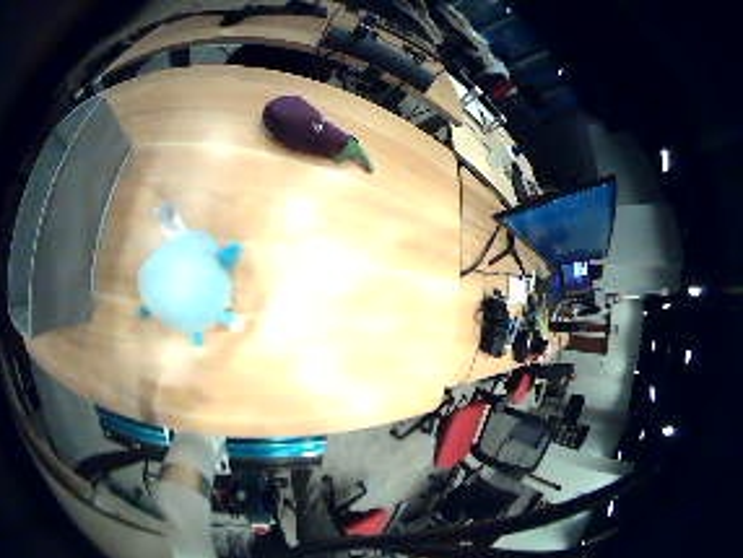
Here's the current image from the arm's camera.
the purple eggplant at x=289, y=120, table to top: 0.07 m.
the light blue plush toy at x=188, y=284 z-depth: 0.17 m.
